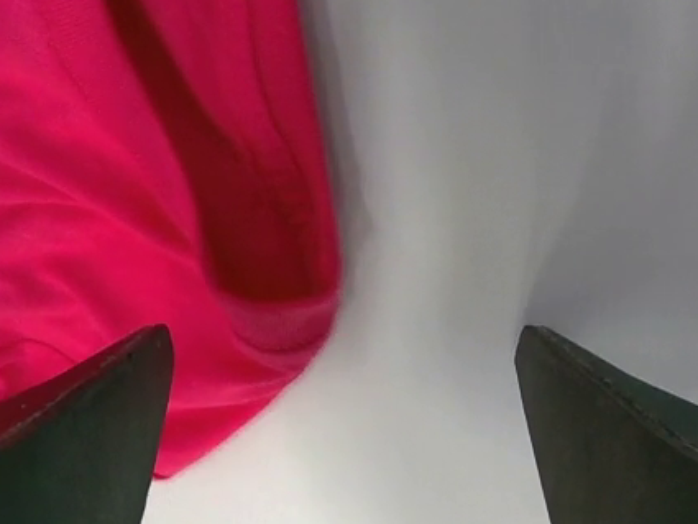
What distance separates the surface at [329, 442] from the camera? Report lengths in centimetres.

It's about 21.4 cm away.

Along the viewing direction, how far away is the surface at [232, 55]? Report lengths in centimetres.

It's about 16.0 cm away.

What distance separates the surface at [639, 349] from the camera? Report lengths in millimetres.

I'd estimate 161 mm.

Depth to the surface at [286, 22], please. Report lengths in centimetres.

15.2 cm or so.

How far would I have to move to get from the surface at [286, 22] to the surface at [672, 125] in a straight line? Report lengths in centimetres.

Best guess: 8.9 cm.

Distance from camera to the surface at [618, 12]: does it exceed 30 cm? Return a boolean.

False

